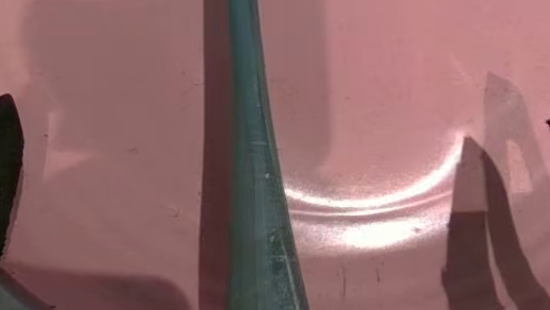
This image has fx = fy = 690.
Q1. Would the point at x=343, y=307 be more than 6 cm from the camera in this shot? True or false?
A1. True

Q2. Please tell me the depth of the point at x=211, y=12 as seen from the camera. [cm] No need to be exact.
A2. 16

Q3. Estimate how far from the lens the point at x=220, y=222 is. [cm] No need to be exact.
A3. 14

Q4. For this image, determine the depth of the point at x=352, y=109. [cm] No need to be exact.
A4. 15

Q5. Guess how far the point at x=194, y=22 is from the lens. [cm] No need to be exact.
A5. 16

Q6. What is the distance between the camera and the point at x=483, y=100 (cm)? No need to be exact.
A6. 16

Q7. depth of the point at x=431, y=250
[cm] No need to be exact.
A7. 15

